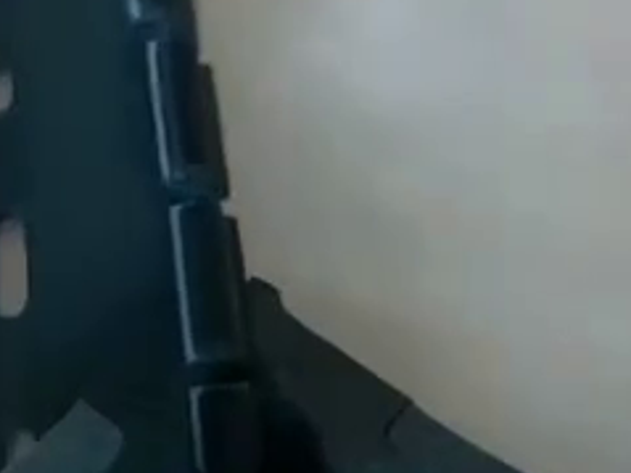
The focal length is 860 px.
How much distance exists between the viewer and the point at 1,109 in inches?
4.45

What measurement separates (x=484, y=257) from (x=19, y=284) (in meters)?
0.06

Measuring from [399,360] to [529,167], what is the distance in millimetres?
27

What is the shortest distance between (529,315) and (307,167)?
0.03 meters

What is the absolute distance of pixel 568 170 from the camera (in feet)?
0.35

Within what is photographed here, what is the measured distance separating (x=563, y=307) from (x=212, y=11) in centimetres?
5.4

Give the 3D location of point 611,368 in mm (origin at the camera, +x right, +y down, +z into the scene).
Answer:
(32, 14, 104)

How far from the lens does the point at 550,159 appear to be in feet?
0.35

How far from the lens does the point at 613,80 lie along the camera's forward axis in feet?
0.36

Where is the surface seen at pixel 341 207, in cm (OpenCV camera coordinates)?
(0.3, -0.4, 10.5)

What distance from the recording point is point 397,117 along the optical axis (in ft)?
0.35

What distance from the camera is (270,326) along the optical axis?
3.69 inches

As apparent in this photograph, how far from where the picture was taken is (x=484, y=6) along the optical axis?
4.33 inches

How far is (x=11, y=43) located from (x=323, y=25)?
4.4 centimetres

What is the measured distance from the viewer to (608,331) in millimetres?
105

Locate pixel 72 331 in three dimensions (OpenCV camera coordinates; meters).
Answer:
(-0.031, 0.012, 0.108)

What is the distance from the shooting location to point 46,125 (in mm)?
112

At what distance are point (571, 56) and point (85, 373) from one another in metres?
0.07
